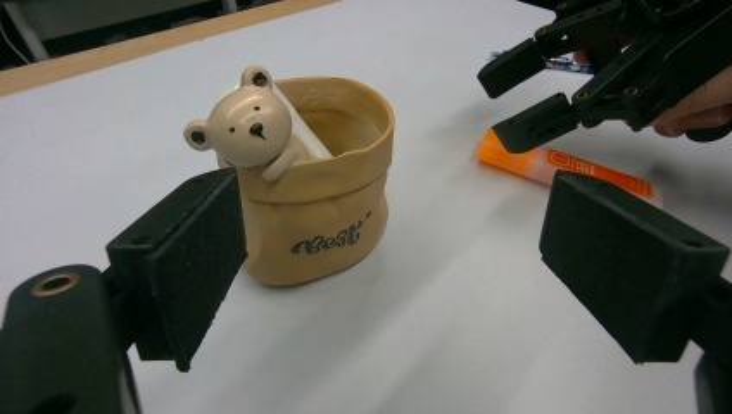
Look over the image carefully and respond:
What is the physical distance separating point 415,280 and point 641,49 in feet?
0.528

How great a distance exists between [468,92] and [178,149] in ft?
0.806

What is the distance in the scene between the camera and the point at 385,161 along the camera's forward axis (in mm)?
163

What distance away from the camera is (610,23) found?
0.218 m

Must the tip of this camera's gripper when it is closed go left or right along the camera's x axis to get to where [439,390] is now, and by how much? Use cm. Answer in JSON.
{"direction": "right", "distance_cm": 2.7}

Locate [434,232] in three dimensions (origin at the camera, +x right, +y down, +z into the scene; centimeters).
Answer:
(4.0, 1.4, 22.2)

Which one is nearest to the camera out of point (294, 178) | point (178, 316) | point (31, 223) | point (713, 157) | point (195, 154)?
point (178, 316)

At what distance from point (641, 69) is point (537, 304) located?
12.7 centimetres

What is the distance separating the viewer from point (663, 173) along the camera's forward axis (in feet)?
0.884

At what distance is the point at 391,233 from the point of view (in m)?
0.220

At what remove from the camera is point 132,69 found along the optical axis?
0.339m

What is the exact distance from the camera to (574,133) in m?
0.300

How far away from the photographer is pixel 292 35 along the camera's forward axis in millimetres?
408

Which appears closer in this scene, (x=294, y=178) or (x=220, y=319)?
(x=294, y=178)

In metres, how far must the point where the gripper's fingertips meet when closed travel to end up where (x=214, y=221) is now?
0.048

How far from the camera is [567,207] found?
9.2 cm

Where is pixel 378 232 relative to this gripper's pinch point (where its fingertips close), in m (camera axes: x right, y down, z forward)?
(0.002, 0.017, 0.086)

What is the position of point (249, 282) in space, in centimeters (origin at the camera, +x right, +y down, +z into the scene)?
(-6.0, 3.8, 19.3)

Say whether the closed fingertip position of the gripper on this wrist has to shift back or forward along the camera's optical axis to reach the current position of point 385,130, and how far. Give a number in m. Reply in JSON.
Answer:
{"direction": "forward", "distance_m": 0.050}

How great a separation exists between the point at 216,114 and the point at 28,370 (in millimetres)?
93

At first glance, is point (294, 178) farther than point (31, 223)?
No

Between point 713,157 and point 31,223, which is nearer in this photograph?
point 31,223

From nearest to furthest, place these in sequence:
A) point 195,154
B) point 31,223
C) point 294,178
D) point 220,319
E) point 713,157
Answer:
point 294,178 → point 220,319 → point 31,223 → point 195,154 → point 713,157

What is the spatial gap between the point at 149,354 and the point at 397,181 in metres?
0.199

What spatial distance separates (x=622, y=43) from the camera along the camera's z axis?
224 mm

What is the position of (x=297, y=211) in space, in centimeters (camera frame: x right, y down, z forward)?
(-2.8, 0.2, 15.3)

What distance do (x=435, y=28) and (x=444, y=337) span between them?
38.1 centimetres
